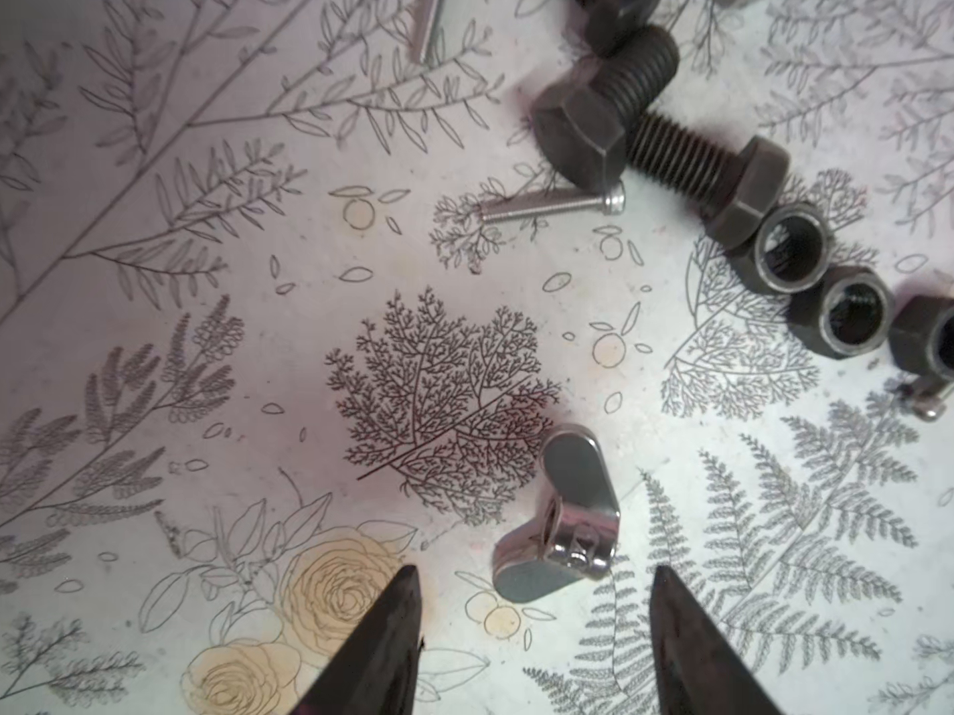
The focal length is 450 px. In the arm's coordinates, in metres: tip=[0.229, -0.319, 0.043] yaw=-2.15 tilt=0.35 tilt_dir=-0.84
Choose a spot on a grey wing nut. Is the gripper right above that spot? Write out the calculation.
Grey wing nut: at (556, 522)
Going straight down, the gripper lands at: (533, 507)
Offset right in the image ≈ 0.005 m
Offset up in the image ≈ 0.000 m
Image right, in the arm's axes = (cos(yaw), sin(yaw)) = (cos(-2.15), sin(-2.15)) = (-0.547, -0.837)
Image up, in the arm's axes = (-sin(yaw), cos(yaw)) = (0.837, -0.547)
Move = offset right × image right + offset up × image up = 0.005 × (-0.547, -0.837) + 0.000 × (0.837, -0.547) = (-0.003, -0.004) m
Target = tip + move = (0.229, -0.319) + (-0.003, -0.004) = (0.226, -0.323) m
Distance to move = √((-0.003)² + (-0.004)²) = 0.005 m
Lined up (within 0.02 m)? 0.005 < 0.02, so yes
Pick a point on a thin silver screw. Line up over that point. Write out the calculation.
Thin silver screw: at (553, 203)
Going straight down, the gripper lands at: (533, 507)
Offset right in the image ≈ 0.005 m
Offset up in the image ≈ 0.076 m
Image right, in the arm's axes = (cos(yaw), sin(yaw)) = (cos(-2.15), sin(-2.15)) = (-0.547, -0.837)
Image up, in the arm's axes = (-sin(yaw), cos(yaw)) = (0.837, -0.547)
Move = offset right × image right + offset up × image up = 0.005 × (-0.547, -0.837) + 0.076 × (0.837, -0.547) = (0.061, -0.046) m
Target = tip + move = (0.229, -0.319) + (0.061, -0.046) = (0.290, -0.365) m
Distance to move = √(0.061² + (-0.046)²) = 0.076 m
Lined up before the move (within 0.02 m)? 0.076 ≥ 0.02, so no
